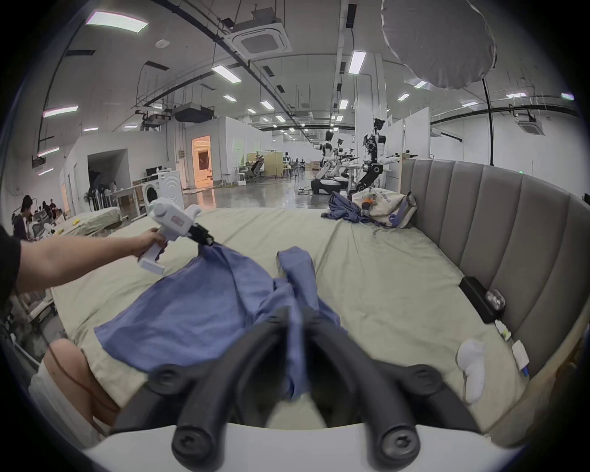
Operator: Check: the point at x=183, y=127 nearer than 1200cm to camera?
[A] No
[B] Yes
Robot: [B] Yes
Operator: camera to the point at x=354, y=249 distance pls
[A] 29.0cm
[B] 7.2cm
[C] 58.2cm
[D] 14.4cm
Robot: [C] 58.2cm
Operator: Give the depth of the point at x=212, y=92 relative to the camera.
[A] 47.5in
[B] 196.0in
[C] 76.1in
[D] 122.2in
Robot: [B] 196.0in
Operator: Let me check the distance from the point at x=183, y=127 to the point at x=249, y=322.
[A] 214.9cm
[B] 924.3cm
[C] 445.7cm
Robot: [B] 924.3cm
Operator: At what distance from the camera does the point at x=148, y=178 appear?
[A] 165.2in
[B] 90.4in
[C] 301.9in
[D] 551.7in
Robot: [B] 90.4in
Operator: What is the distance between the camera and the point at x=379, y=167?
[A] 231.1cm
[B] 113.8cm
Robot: [A] 231.1cm
